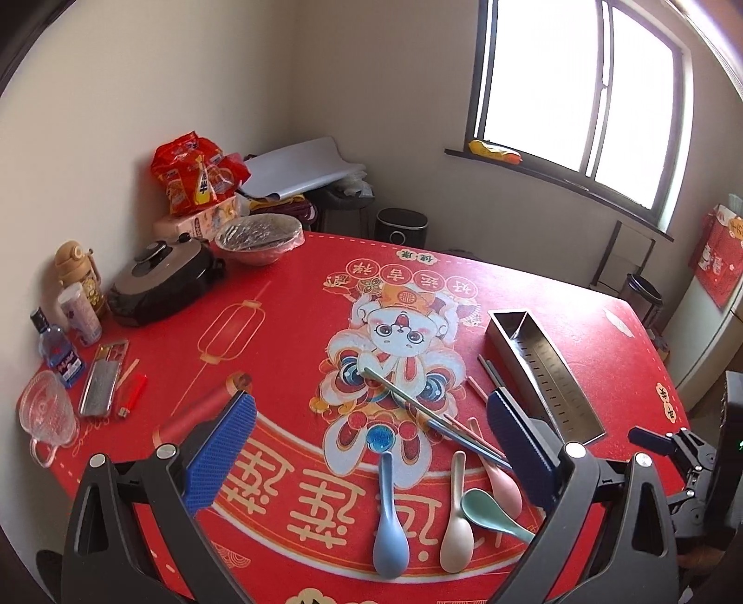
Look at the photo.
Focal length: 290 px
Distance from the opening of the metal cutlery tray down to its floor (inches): 1.5
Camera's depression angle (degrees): 38
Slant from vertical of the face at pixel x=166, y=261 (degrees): 79
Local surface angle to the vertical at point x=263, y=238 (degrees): 89
